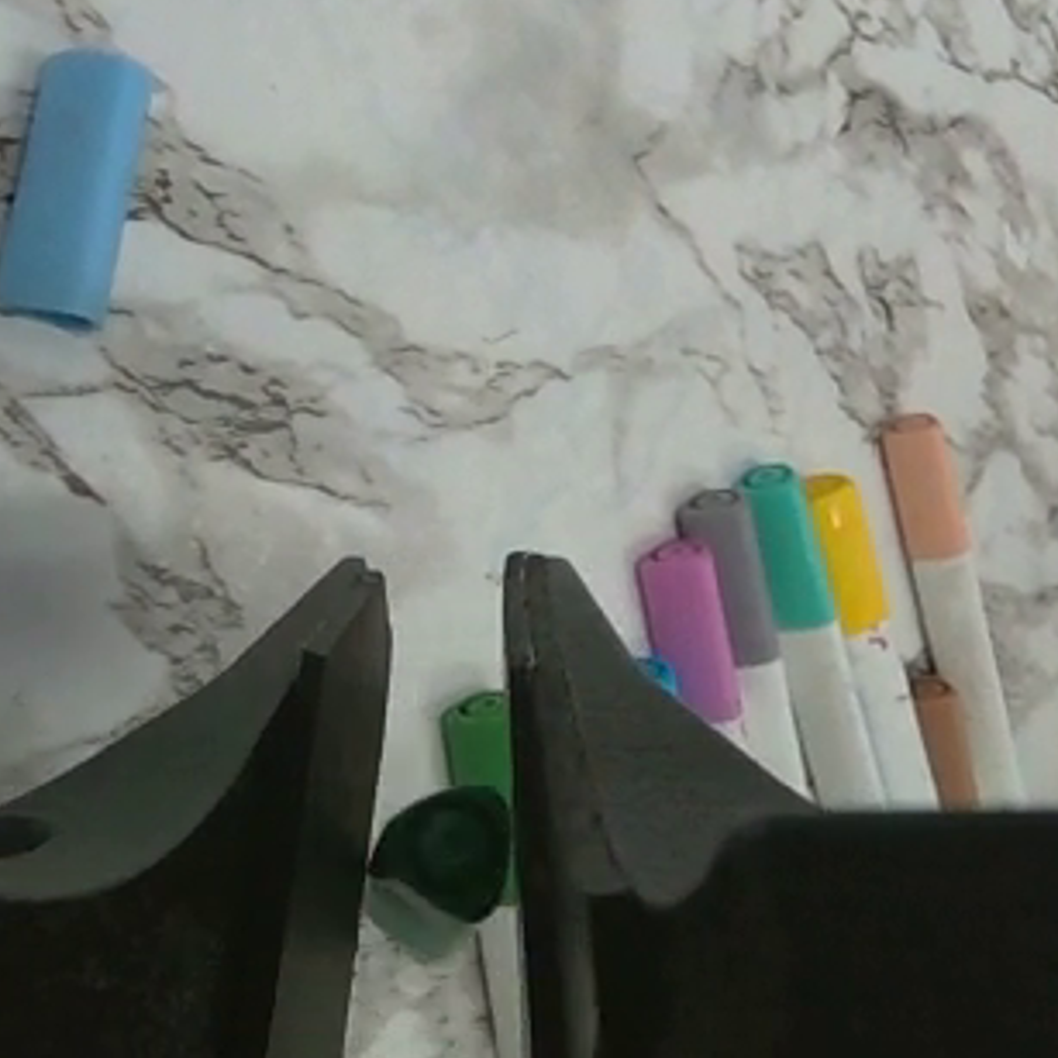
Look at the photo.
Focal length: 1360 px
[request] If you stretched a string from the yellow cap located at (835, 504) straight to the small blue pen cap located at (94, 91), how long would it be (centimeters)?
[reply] 15.9 centimeters.
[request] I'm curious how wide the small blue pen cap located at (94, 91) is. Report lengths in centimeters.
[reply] 1.2 centimeters.
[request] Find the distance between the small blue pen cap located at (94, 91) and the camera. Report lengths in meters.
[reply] 0.150 meters.
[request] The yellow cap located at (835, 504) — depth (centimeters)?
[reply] 25.4 centimeters.
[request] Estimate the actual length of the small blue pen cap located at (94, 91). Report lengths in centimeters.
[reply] 3.1 centimeters.
